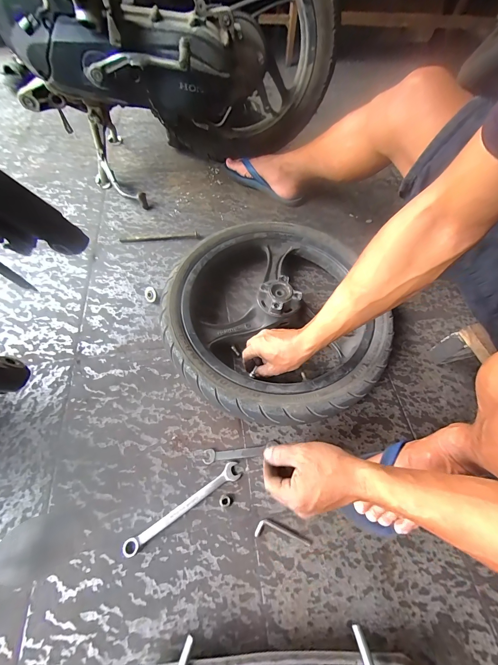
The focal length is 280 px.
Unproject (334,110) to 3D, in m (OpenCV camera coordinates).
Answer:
(0.455, -1.184, 1.411)

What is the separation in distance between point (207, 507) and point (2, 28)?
0.86 meters

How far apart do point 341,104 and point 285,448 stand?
1.76m

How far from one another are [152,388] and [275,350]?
239mm

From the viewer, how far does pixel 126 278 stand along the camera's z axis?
24.86 inches

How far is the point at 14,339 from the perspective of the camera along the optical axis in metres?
0.55

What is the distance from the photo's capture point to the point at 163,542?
0.41m

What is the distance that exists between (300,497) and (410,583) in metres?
0.24

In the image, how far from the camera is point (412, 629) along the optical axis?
37.2 centimetres

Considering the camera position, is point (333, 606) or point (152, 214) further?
point (152, 214)

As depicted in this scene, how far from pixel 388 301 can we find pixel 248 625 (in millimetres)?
456

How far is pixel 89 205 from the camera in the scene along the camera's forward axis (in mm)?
743

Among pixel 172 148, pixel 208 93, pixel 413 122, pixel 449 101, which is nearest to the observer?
pixel 449 101

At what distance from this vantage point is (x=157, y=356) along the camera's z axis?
0.55 metres

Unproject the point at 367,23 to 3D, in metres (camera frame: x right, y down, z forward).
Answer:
(0.517, -1.352, 1.138)

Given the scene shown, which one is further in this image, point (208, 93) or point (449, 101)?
point (208, 93)

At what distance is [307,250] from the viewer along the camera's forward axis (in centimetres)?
62.0

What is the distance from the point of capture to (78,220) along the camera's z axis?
0.71 meters

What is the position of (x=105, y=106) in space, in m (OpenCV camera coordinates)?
(-0.323, -0.511, 0.608)

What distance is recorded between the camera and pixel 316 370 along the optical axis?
0.54 m

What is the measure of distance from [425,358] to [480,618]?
1.239ft

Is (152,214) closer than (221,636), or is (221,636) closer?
(221,636)

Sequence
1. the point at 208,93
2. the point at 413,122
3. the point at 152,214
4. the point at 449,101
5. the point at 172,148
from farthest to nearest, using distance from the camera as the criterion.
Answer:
the point at 172,148 > the point at 152,214 > the point at 208,93 > the point at 413,122 > the point at 449,101
